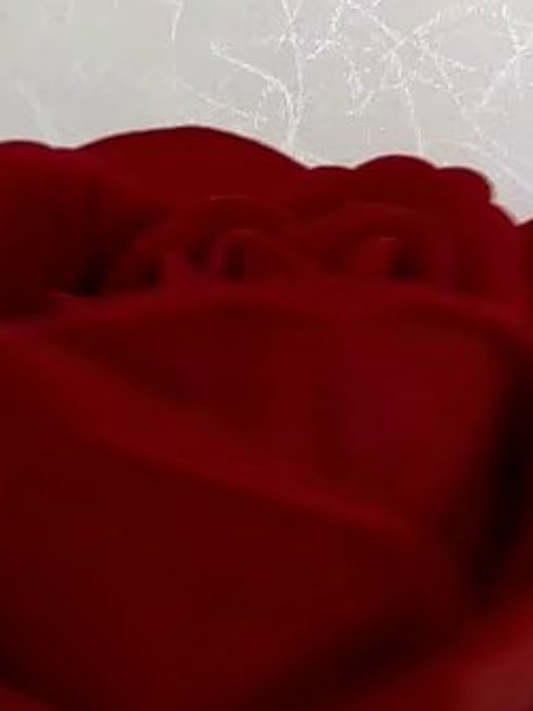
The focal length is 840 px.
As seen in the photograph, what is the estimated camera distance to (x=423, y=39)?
12.0 centimetres

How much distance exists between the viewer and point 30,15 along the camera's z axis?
0.127 meters

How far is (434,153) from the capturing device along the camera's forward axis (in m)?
0.116

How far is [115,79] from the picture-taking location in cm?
12.4

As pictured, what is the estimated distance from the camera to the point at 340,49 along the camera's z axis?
12.1cm

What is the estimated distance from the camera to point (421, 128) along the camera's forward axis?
117mm

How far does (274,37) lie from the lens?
0.401ft
